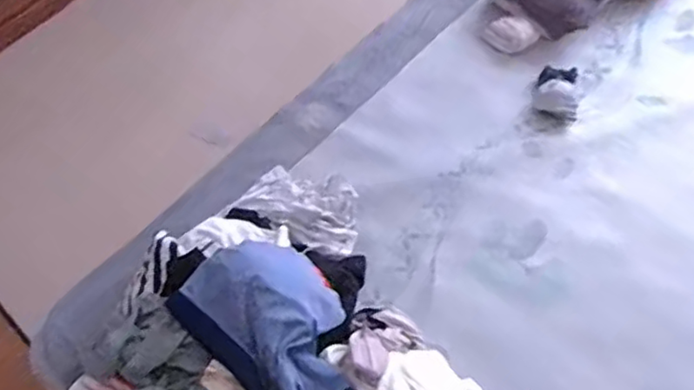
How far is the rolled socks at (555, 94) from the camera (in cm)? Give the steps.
Edges: (562, 68), (562, 122)
True size ≈ 10.5 cm
Size in pixels = 122 - 68 = 54 px
Focal length ≈ 630 px
Distance from the camera = focal length · true size / size in pixels = 630 · 10.5 / 54 = 122.5 cm
